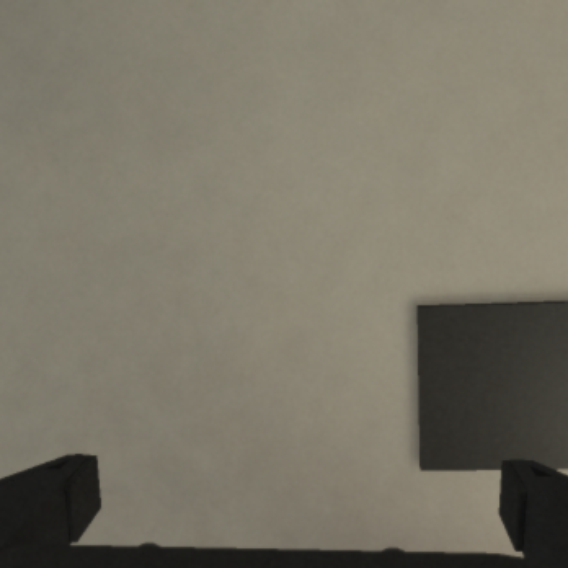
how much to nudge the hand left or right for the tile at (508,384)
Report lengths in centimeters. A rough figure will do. From here, 8 centimeters to the right.
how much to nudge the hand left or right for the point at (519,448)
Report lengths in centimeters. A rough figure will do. From here, 9 centimeters to the right.
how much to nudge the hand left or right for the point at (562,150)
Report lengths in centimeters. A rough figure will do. From here, 10 centimeters to the right.
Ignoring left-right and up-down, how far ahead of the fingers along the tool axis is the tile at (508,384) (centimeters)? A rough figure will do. The tile at (508,384): 14 centimeters.
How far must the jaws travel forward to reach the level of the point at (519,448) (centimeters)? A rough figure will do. 14 centimeters in the pointing direction.
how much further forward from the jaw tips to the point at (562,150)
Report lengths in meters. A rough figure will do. About 0.14 meters, forward only.
